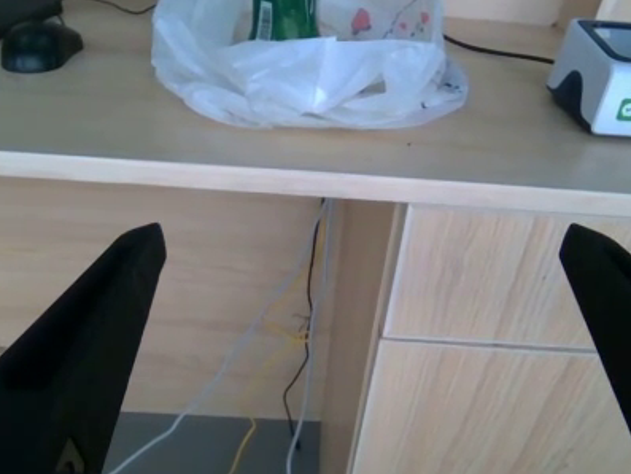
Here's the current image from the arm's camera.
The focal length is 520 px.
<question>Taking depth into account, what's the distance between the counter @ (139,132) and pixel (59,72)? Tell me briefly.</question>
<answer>14.7 centimeters or so.</answer>
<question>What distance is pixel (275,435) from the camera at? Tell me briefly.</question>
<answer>113.0 centimeters or so.</answer>
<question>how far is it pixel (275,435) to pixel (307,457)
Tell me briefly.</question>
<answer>They're about 8.6 centimeters apart.</answer>
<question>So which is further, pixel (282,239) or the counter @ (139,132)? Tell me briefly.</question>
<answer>The more distant is pixel (282,239).</answer>
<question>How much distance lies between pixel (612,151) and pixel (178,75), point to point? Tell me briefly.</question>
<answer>That's roughly 33.2 centimeters.</answer>
